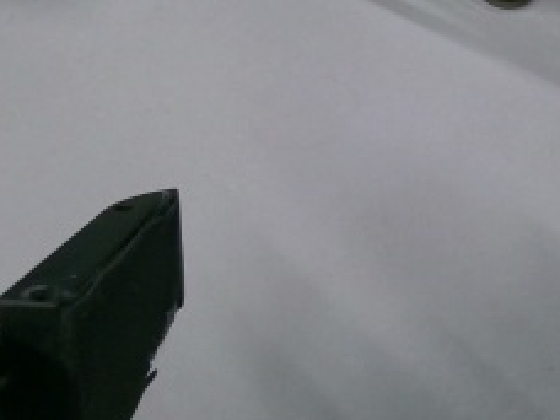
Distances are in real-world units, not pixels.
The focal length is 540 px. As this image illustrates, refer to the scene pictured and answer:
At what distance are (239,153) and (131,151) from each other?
4.1 centimetres

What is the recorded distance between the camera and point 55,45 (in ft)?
0.82

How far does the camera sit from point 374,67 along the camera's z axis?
0.20m

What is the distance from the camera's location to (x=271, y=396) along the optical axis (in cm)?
13.2

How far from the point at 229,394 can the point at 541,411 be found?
0.240ft

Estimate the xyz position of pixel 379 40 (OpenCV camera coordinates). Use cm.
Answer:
(4.0, -6.9, 20.9)

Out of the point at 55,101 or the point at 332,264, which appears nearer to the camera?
the point at 332,264

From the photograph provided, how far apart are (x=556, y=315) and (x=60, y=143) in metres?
0.18

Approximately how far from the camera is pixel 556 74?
0.589 ft

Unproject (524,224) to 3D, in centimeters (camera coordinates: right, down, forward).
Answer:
(7.0, 0.4, 14.7)

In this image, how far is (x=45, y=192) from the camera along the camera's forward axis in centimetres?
19.2

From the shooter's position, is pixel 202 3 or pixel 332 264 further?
pixel 202 3

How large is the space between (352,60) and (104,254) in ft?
0.51

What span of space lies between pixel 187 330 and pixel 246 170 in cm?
5.7

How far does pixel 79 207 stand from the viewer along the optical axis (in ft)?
0.61

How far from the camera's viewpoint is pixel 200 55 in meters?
0.23

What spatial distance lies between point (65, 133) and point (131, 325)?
153 mm

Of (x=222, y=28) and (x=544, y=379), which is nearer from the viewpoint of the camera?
(x=544, y=379)

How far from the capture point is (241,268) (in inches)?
6.17

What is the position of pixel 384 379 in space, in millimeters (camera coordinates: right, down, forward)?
(25, 41, 129)

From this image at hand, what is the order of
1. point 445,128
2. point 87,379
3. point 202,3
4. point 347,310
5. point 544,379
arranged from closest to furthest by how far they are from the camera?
point 87,379
point 544,379
point 347,310
point 445,128
point 202,3

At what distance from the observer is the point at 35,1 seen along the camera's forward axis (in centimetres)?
28.1

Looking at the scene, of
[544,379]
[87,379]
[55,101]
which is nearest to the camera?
[87,379]
